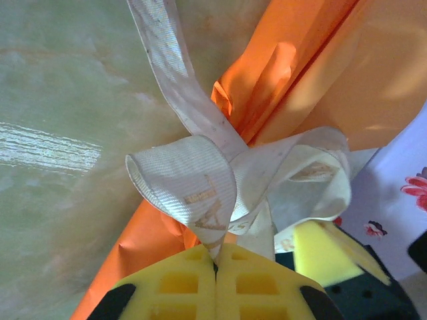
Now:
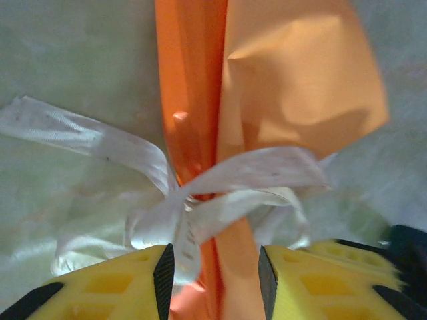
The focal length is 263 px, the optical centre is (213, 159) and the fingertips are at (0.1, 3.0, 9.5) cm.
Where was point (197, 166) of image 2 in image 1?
[252, 116]
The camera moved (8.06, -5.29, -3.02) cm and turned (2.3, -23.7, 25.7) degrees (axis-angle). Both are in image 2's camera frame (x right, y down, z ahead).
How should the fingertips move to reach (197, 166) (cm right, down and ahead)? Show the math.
Same point in image 1: (252, 116)
Lens distortion: small
With the camera's turn undone = (252, 116) rotated by (-2.3, 23.7, -25.7) degrees = (348, 80)
Disparity in x = 348 − 197 = 151 px
Pixels from centre = 348 − 213 = 135 px
Depth = (focal length × move right − pixels from centre × move ahead) / disparity = (263 × 8.06 − 135 × (-3.02)) / 151 = (2119.78 − (-407.7)) / 151 = 2527.48 / 151 = 16.7 cm
Right of the camera = (x − centre x) × depth / focal length = (197 − 213) × 16.7 / 263 = -1.0 cm
Down from the camera = (y − centre y) × depth / focal length = (166 − 159) × 16.7 / 263 = 0.4 cm
From the fingertips = (right, down, depth) − fingertips = (-1.0, 0.4, 16.7) − (0.1, 3.0, 9.5) = (-1.1, -2.6, 7.2) cm
Between the fingers? no
